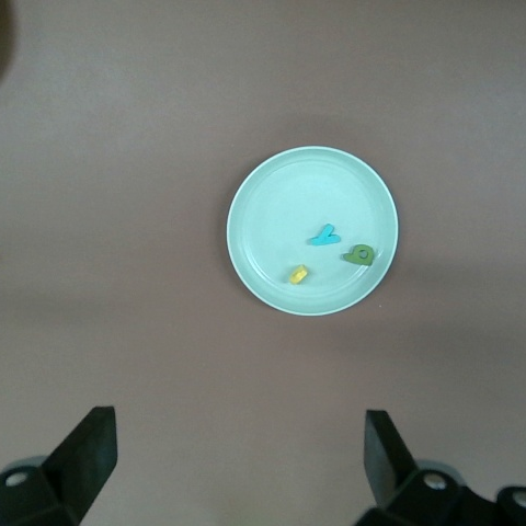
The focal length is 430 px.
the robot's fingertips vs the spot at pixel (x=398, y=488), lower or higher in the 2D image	higher
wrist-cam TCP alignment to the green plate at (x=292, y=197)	right 37 mm; up 99 mm
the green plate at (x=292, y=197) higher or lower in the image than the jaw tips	higher
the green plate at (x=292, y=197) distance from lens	501 mm
